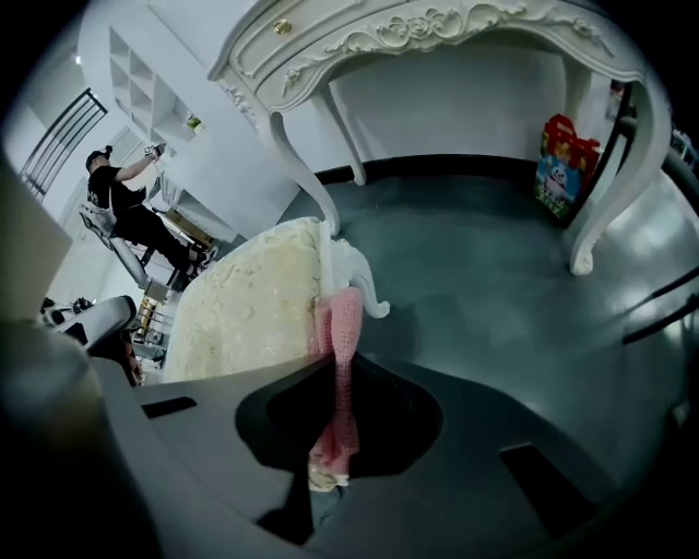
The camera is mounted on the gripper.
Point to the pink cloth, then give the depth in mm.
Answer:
(342,316), 100 mm
